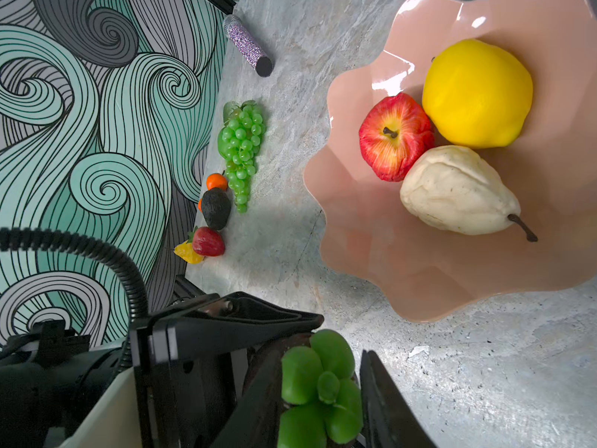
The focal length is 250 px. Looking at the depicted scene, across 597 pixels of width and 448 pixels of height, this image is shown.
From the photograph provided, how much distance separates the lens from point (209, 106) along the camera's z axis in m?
0.75

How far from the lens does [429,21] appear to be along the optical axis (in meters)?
0.21

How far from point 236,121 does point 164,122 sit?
32.5cm

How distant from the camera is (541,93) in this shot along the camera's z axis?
0.543ft

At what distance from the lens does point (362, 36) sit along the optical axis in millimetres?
337

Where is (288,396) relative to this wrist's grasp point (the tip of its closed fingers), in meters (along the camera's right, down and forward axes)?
(-0.011, 0.016, 0.009)

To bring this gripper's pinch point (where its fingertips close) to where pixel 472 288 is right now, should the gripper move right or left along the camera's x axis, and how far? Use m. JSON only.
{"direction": "right", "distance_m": 0.111}

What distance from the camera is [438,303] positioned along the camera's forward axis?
16.9 cm

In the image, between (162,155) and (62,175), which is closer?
(62,175)

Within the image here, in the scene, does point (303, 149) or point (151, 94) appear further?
point (151, 94)

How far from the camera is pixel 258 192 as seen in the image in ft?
1.59

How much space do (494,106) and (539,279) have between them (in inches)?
4.26

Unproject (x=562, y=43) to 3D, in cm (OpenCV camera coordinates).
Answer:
(17.2, -11.0, 14.7)

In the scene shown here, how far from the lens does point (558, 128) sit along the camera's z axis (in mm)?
158

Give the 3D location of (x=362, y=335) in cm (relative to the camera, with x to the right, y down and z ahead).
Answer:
(7.3, 11.7, 28.0)

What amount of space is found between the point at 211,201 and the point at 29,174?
360 millimetres

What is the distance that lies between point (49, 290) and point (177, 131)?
43.4cm

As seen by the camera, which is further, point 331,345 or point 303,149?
point 303,149

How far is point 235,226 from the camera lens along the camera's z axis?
53.1 centimetres

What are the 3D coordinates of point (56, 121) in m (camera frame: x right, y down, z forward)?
(-0.491, -0.197, 0.558)

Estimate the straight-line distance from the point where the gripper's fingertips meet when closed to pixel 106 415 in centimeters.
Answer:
9.5

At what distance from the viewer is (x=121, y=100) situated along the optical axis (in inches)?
24.39

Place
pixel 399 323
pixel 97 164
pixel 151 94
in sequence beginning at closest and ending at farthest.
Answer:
1. pixel 399 323
2. pixel 97 164
3. pixel 151 94

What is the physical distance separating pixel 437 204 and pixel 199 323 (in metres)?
0.17

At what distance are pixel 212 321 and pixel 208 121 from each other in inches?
28.58

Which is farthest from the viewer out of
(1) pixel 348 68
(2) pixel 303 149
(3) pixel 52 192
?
(3) pixel 52 192

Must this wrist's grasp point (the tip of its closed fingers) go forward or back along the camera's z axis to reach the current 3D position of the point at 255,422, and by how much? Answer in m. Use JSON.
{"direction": "back", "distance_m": 0.032}
